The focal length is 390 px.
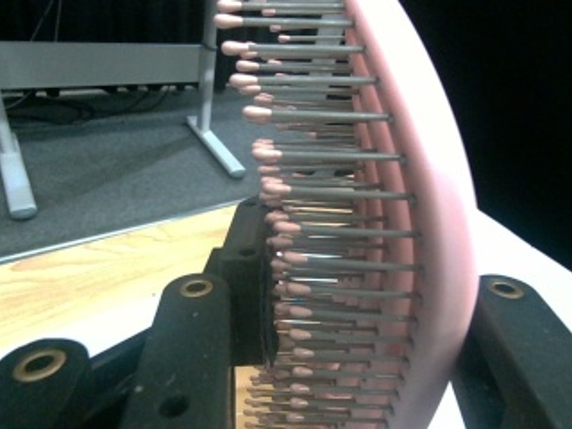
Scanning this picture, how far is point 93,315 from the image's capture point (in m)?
0.27

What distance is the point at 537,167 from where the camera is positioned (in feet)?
3.19

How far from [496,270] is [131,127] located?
163.8 centimetres

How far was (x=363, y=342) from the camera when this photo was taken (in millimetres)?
77

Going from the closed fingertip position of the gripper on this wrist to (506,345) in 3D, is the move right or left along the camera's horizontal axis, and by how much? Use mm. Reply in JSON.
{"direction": "right", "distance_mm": 23}

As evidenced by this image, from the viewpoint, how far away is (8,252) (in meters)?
1.08

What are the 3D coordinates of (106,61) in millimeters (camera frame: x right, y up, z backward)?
(-640, 545, -1386)

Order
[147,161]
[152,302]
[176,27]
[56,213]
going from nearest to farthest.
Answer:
[152,302], [56,213], [147,161], [176,27]

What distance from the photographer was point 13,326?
274mm

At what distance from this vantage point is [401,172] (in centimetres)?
6.5

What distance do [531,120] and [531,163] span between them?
0.11 m

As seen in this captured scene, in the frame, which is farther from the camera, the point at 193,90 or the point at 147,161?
the point at 193,90

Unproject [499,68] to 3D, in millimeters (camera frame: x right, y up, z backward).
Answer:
(544, 371, -976)

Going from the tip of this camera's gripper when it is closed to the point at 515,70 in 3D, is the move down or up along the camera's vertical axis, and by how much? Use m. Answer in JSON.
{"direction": "up", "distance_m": 0.365}

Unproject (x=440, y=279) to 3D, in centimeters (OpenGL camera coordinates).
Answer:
(2.6, -1.1, -6.5)

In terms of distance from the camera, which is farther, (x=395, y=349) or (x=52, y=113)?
(x=52, y=113)

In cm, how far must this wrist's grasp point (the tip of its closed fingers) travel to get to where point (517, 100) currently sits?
106.7

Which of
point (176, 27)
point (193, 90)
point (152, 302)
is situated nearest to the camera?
point (152, 302)

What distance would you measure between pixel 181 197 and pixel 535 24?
1153mm

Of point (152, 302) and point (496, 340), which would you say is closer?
point (496, 340)

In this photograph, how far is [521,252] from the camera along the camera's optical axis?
17.13 inches

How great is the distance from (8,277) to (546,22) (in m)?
1.11

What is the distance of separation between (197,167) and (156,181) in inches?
7.39

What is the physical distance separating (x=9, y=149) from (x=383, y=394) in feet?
5.33

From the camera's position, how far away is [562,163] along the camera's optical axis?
92.5cm

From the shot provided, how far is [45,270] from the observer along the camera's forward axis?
31.6 centimetres

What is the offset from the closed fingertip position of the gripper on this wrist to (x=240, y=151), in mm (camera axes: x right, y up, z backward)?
(-212, 288, -1607)
